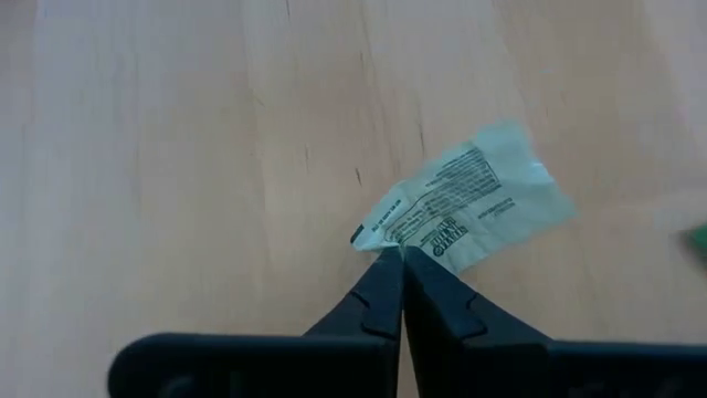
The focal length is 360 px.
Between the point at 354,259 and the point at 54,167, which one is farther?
the point at 54,167

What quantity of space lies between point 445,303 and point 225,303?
3.25 inches

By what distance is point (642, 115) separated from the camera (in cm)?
11.9

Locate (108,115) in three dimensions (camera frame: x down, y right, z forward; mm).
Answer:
(-35, -101, 144)

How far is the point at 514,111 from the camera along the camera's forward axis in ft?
0.408

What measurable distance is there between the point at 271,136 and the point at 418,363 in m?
0.092

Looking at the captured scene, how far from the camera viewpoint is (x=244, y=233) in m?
0.126

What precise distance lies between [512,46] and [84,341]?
0.186 metres

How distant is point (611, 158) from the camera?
11.7 cm

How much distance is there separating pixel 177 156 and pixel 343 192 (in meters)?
0.066

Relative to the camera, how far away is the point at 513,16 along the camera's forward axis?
13.2 cm

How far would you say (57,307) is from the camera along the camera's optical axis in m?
0.129

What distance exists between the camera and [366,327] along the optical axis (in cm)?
6.1

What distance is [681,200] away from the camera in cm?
11.2

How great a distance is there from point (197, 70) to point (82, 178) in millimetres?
62

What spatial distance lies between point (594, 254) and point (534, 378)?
9.5 centimetres

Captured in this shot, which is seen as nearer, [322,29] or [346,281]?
[346,281]

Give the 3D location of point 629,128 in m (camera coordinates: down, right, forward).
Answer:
(-0.025, 0.091, 0.119)

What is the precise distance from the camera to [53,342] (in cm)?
12.6

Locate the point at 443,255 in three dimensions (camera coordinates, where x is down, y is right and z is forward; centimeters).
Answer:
(1.7, 2.7, 11.2)

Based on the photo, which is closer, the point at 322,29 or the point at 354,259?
the point at 354,259
